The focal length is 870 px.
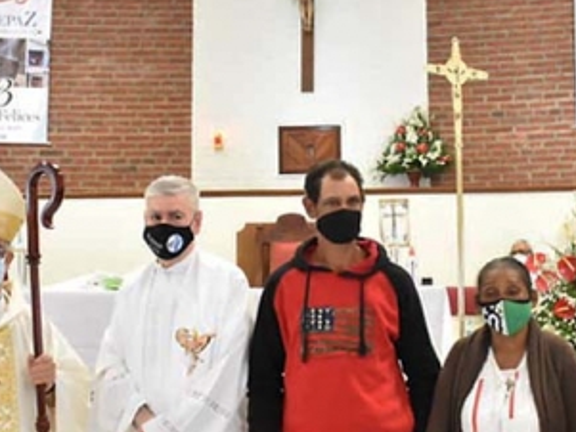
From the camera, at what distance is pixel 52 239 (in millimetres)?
7233

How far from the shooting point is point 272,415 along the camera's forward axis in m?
2.56

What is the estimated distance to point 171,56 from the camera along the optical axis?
337 inches

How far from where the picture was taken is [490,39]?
8119 millimetres

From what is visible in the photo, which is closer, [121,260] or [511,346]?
[511,346]

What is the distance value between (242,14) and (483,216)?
3.16 m

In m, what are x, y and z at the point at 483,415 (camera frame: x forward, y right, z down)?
(2.30, 0.52, 0.53)

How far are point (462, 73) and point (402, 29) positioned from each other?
139 inches

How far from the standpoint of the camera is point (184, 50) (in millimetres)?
8533

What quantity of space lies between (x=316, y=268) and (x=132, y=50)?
255 inches

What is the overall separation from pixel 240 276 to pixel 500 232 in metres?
4.59

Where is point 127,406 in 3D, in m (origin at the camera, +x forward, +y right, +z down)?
(2.68, -0.49, 0.58)

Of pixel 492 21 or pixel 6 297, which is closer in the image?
pixel 6 297

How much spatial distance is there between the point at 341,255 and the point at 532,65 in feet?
20.0

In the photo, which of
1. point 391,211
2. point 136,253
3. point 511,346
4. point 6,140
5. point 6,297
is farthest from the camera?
point 6,140

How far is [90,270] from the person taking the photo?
7.19 meters

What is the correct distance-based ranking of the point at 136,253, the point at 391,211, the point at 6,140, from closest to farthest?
the point at 391,211 < the point at 136,253 < the point at 6,140

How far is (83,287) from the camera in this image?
4577 millimetres

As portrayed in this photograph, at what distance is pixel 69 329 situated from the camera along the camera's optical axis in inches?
164

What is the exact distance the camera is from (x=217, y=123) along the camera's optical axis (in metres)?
8.35

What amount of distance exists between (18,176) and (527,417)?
707 cm

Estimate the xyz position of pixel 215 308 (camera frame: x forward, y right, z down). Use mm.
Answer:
(2721, -224, 288)

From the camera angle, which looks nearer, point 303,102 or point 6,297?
point 6,297
